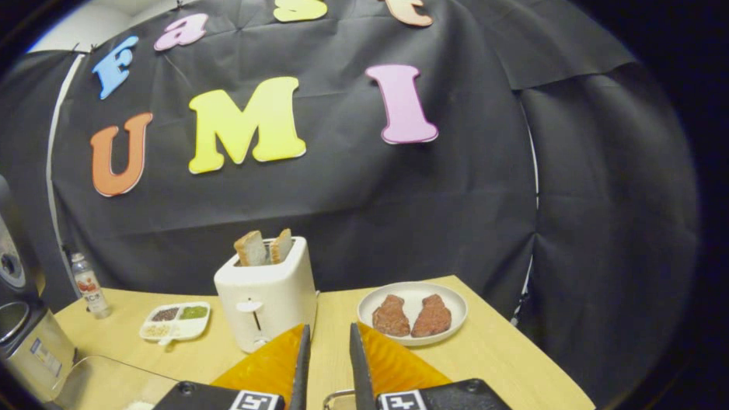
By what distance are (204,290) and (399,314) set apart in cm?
58.7

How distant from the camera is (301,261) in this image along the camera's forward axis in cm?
37.1

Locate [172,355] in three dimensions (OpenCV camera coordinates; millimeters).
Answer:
(-320, 290, 254)

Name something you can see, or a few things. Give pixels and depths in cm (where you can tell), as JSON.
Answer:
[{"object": "chopstick holder", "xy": [339, 399]}, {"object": "toaster", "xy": [266, 297], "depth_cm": 28.9}, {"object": "table", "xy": [493, 363], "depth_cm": 25.4}]

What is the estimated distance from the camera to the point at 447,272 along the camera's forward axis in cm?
70.4

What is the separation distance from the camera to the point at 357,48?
68.9cm

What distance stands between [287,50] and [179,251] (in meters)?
0.826

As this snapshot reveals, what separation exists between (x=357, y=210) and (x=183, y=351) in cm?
55.7

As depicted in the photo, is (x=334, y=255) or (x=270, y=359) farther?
(x=334, y=255)

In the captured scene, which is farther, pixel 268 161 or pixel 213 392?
pixel 268 161

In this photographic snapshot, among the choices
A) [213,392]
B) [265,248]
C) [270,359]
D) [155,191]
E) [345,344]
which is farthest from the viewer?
[155,191]

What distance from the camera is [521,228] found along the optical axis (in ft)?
2.343

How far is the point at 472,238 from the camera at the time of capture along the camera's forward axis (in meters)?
0.706

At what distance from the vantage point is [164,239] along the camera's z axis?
0.570m

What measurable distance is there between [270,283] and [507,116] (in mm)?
880

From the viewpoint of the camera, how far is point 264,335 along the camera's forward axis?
11.52 inches

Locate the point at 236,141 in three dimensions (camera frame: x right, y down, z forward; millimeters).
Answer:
(-361, -219, 637)

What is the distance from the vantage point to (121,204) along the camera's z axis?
0.504 meters
